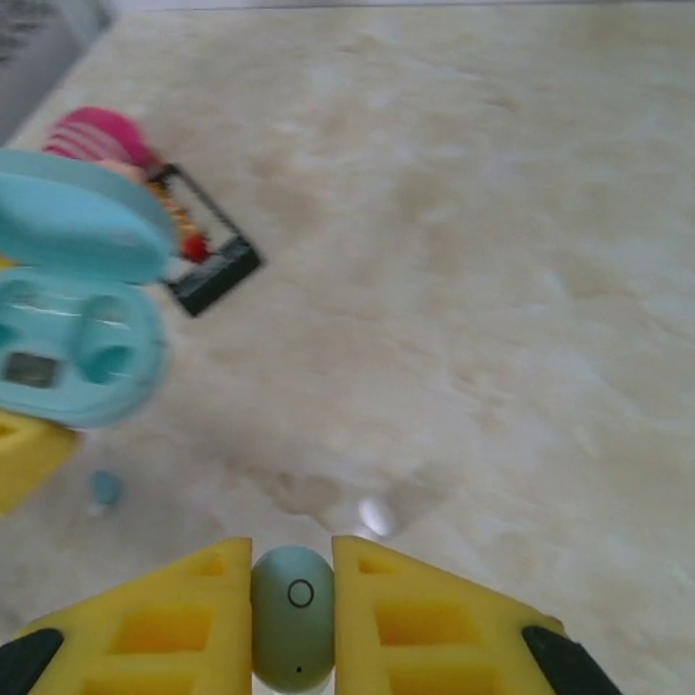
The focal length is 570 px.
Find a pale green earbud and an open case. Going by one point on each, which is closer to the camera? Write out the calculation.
Pale green earbud: at (293, 630), depth ≈ 8.2 cm
Open case: at (49, 345), depth ≈ 14.1 cm
Compare the depths: 8.2 < 14.1
Answer: pale green earbud
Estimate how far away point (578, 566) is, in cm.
25.4
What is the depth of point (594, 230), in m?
0.334
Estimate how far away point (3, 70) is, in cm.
65.7
